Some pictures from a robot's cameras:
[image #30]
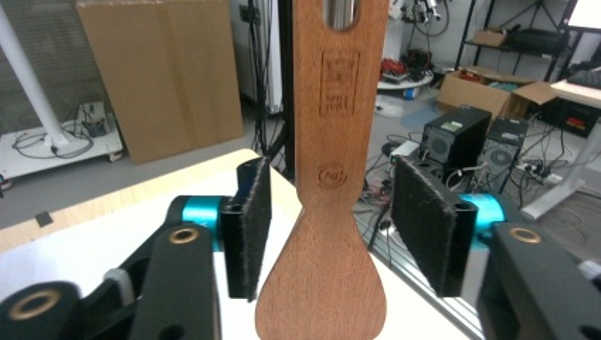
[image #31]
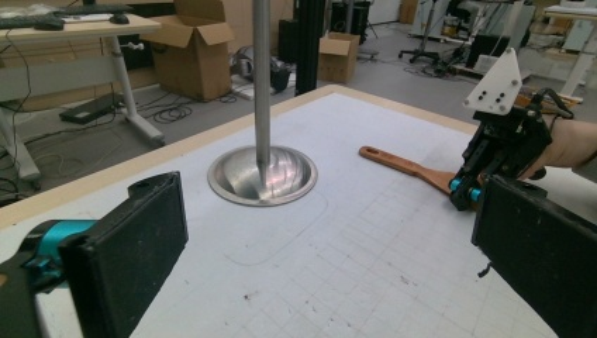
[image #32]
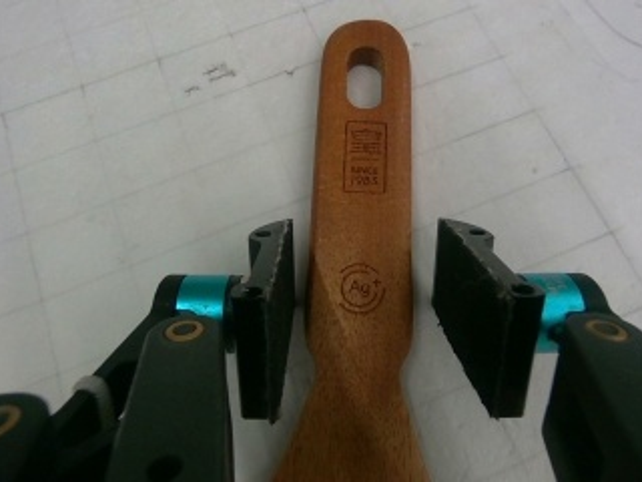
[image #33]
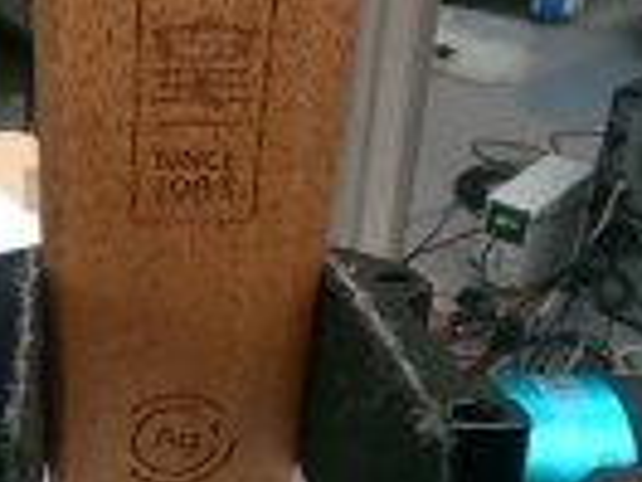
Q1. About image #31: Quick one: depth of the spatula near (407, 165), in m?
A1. 0.44

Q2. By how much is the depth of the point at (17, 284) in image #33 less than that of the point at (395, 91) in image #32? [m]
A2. 0.03

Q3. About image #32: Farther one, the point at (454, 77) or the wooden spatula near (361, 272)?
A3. point at (454, 77)

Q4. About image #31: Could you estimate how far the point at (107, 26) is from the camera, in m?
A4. 1.33

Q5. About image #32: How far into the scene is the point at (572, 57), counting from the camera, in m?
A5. 0.13

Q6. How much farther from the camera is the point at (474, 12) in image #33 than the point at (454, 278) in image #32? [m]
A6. 2.85

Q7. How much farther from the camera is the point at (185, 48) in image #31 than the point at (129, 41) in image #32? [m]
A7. 2.02

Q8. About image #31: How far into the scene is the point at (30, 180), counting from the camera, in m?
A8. 1.36

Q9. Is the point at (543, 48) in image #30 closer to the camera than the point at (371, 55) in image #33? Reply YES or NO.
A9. NO.

